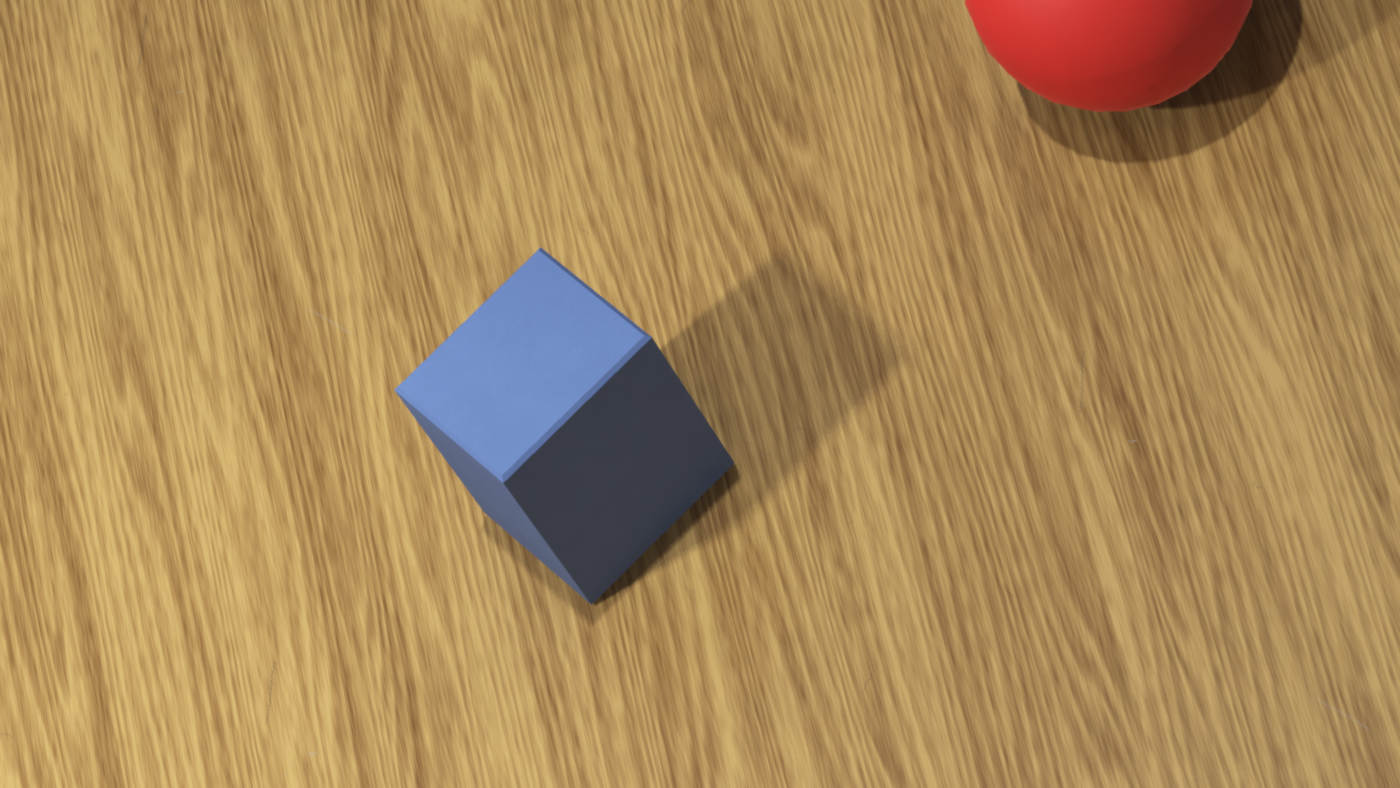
- Tell me if the spot at pixel (496,351) is beyond 9.5 ft from the camera.
- no
- Give an estimate of the distance between the block @ (566,425) and the spot at pixel (651,544). Use a full sentence.
- From the block @ (566,425) to the spot at pixel (651,544) it is 0.2 ft.
- What's the as-the-crow-flies distance from the spot at pixel (1145,68) to the spot at pixel (496,351)? Use a full sentence.
- As the crow flies, the spot at pixel (1145,68) to the spot at pixel (496,351) is 0.7 ft.
